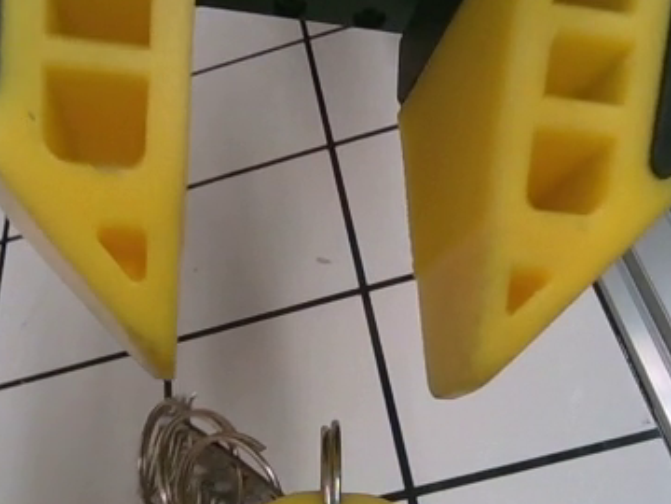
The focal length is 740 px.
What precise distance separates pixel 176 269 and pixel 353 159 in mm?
325

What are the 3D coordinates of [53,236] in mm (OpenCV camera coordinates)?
(-30, -2, 78)

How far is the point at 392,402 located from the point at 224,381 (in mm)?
79

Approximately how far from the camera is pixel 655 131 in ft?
0.300

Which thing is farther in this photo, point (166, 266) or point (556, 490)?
point (556, 490)

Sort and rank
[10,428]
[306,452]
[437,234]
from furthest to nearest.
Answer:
[10,428], [306,452], [437,234]

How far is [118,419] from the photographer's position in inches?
13.34

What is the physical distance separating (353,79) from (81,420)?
24.4 cm

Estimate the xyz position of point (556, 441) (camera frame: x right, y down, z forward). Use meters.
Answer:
(0.086, 0.074, 0.288)

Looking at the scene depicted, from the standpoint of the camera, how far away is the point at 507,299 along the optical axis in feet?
0.300

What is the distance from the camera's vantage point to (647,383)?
0.962 ft

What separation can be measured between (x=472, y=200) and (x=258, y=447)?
0.228 m

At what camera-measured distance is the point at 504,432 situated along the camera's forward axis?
29.5cm

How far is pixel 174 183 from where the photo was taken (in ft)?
0.264

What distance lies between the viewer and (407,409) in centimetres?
30.9

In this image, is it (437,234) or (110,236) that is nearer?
(110,236)

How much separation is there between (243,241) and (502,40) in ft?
0.991

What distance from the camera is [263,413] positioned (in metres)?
0.323

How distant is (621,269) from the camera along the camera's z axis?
1.074ft

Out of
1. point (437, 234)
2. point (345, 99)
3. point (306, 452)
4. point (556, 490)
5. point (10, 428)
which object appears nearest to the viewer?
point (437, 234)

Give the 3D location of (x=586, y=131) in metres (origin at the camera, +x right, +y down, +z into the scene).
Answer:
(0.030, -0.014, 0.090)

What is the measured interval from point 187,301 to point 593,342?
193mm

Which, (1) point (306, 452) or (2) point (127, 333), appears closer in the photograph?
(2) point (127, 333)
